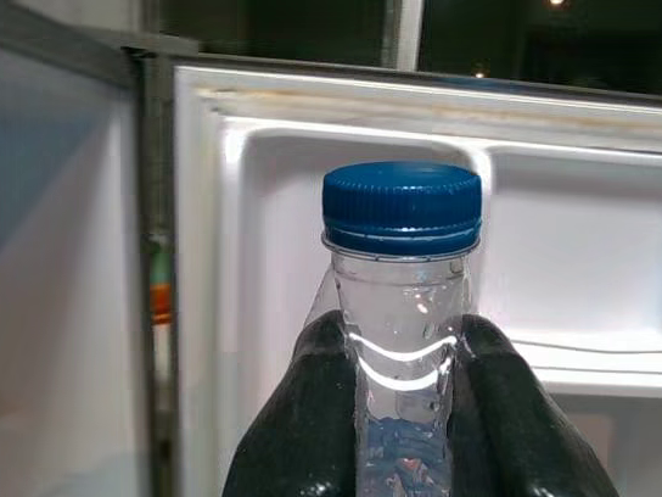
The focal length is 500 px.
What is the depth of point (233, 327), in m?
0.330
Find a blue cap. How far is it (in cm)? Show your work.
Pixel: (402, 207)
Edges: (323, 209), (481, 209)
Apparent size = 481 - 323 = 158 px
Actual size ≈ 2.6 cm
Distance from the camera = focal length × actual size / apparent size = 500 × 2.6 / 158 = 8.2 cm
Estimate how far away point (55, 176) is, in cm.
31.9
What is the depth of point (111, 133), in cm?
31.3
